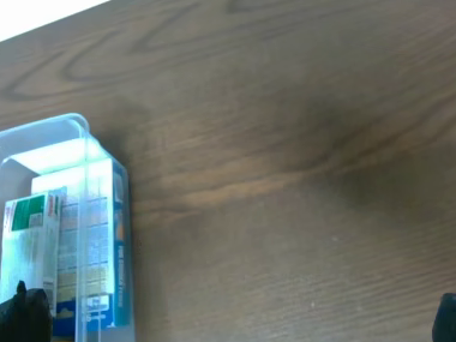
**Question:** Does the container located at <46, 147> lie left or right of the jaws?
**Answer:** Should be left.

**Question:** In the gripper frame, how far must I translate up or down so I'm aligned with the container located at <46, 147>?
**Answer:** You'd move 6.1 cm down.

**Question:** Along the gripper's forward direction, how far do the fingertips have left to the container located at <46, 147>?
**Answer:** The container located at <46, 147> is 29.8 cm ahead.

